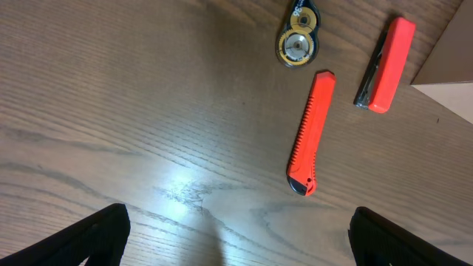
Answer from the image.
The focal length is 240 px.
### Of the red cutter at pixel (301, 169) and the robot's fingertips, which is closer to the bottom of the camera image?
the robot's fingertips

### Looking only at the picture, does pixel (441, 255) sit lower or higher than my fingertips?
lower

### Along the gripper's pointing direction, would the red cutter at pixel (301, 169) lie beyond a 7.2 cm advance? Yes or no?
yes

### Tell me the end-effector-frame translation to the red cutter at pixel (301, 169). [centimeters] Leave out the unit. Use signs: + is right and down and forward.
(+7.5, +9.0, +16.5)

